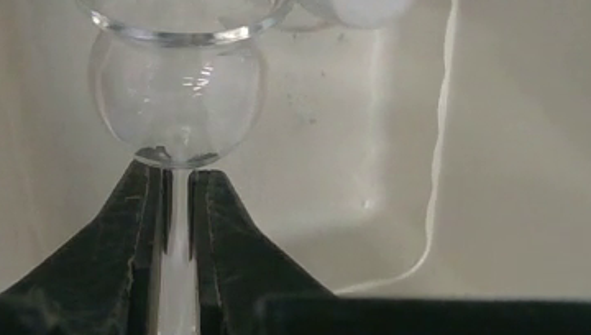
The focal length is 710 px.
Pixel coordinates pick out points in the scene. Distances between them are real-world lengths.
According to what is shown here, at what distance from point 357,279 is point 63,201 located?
0.149 m

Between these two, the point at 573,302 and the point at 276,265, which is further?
the point at 276,265

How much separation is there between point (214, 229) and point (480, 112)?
0.212 m

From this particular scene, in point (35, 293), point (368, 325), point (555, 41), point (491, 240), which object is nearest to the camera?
point (368, 325)

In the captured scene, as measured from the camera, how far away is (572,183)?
0.257 m

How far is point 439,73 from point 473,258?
8.3 cm

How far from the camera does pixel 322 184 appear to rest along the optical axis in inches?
14.65

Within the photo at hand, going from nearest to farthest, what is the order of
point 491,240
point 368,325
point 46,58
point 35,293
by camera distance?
1. point 368,325
2. point 35,293
3. point 46,58
4. point 491,240

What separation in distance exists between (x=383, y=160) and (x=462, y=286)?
0.233 ft

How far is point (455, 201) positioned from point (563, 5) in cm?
11.5

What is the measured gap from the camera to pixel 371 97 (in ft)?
1.155

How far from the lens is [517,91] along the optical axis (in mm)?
271

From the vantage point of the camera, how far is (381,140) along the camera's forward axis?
0.365 m

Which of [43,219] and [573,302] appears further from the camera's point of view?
[43,219]

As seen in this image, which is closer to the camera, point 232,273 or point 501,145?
point 232,273

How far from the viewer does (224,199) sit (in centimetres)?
11.9

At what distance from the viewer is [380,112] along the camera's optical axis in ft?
1.166

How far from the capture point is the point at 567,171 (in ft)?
0.844

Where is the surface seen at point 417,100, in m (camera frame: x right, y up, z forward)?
(0.054, 0.031, 0.331)

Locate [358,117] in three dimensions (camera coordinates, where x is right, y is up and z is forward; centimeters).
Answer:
(3.0, 2.5, 35.6)

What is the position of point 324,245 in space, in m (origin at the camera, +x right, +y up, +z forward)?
(0.014, -0.040, 0.381)

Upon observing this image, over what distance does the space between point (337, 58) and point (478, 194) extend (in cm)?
8.6

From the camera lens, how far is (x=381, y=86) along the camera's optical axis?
34.8 centimetres
